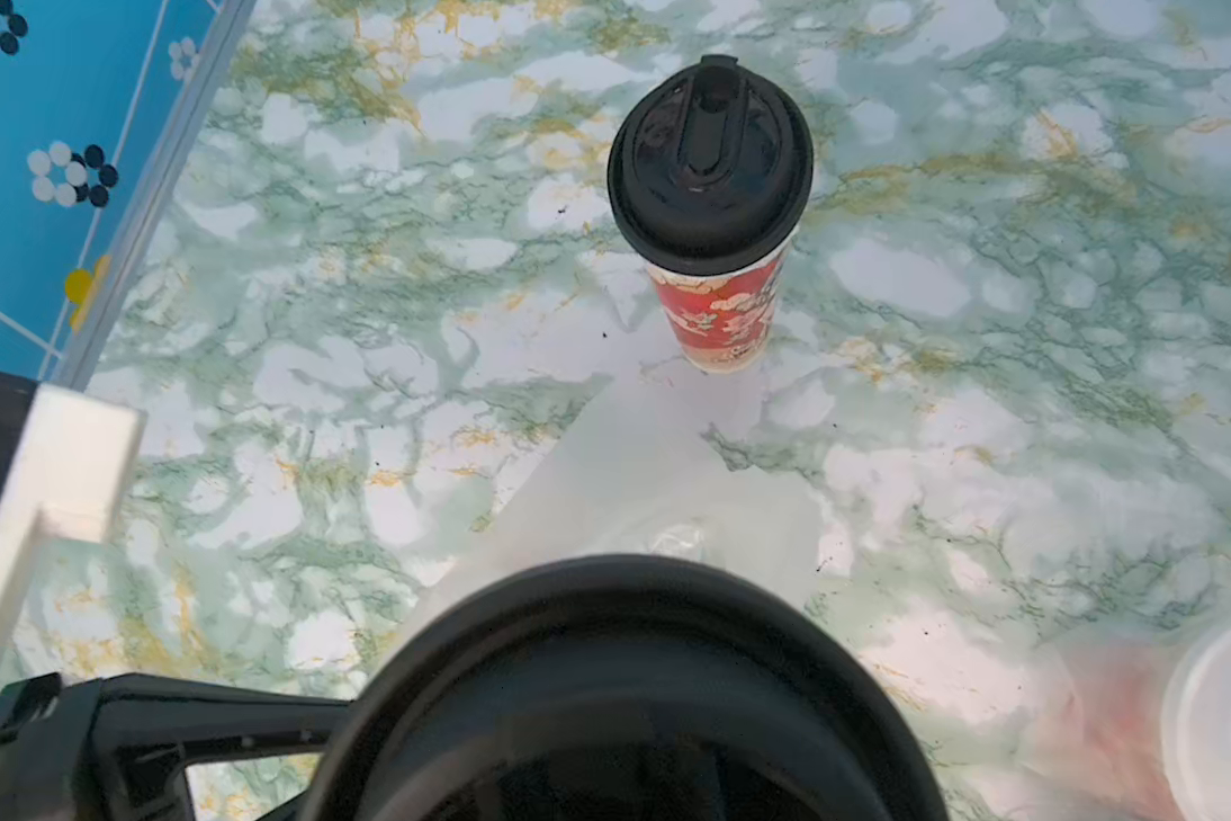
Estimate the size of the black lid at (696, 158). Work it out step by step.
True span ≈ 8.5 cm
Opposite edges: (640, 102), (781, 243)
Apparent span = √((781 - 640)² + (243 - 102)²) = 199 px
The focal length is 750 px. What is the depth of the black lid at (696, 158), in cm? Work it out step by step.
Distance = focal length × true span / apparent span = 750 × 8.5 / 199 = 32.0 cm
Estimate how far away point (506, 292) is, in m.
0.517
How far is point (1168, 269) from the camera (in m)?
0.447
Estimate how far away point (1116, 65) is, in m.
0.478
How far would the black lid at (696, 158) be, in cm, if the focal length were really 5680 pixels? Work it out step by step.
Distance = focal length × true span / apparent span = 5680 × 8.5 / 199 = 242.6 cm
